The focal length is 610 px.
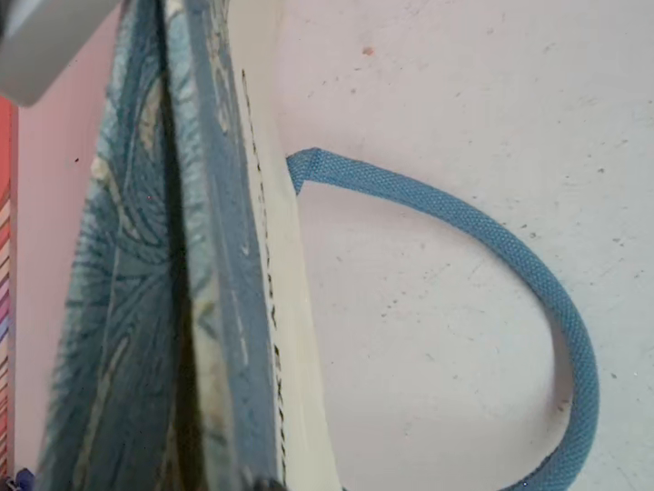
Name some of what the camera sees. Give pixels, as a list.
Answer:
- canvas bag (154, 317)

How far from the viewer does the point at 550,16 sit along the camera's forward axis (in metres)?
0.393

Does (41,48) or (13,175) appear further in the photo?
(13,175)

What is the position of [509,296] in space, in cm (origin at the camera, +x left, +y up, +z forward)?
(-9.4, -2.4, 40.1)

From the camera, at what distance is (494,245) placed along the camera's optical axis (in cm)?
40.3

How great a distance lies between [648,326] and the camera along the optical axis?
37.8 cm

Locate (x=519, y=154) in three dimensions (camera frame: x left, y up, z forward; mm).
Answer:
(-101, 51, 399)

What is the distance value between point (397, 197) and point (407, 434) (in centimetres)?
13.6

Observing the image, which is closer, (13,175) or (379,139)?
(379,139)

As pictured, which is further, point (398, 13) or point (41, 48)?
point (398, 13)

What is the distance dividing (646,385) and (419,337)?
106 millimetres

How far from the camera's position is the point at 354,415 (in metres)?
0.435

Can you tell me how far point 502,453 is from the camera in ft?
1.320

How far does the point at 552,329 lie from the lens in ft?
1.290

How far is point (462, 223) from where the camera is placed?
16.16 inches

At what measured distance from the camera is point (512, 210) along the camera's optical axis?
40.0 centimetres

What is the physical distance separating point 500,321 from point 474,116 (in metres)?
0.112

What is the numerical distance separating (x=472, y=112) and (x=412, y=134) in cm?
3.5
